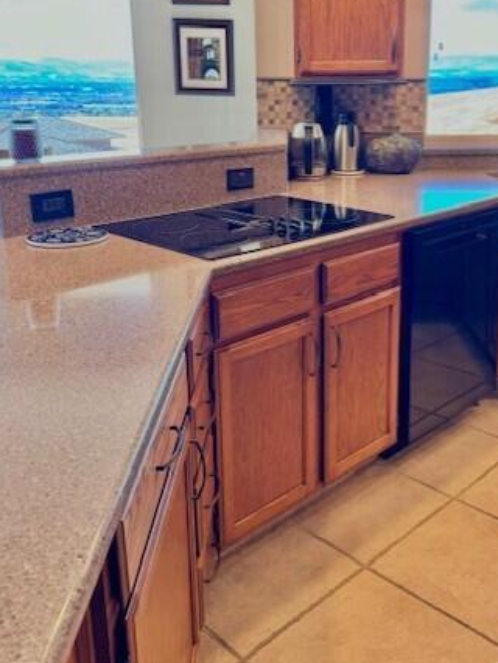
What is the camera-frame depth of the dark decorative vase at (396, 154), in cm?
319.9
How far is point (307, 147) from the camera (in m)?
3.033
